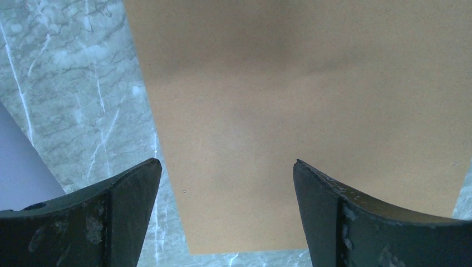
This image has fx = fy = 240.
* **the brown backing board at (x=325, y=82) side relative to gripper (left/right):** right
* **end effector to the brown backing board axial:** 9.0 centimeters
